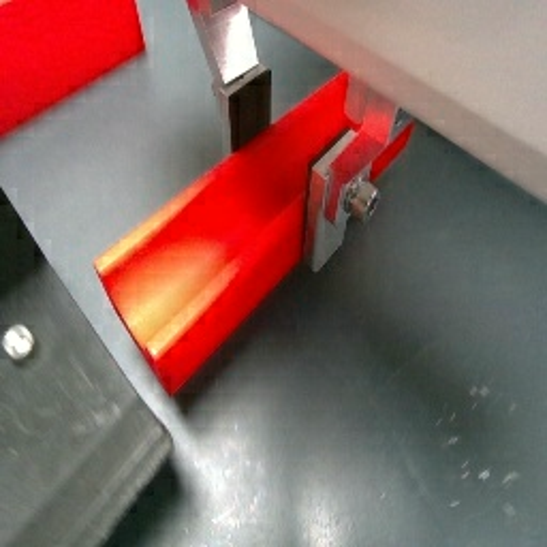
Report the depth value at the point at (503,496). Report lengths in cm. 11.8 cm
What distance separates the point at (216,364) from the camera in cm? 13.9 cm
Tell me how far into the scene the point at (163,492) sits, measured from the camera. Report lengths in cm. 11.7 cm
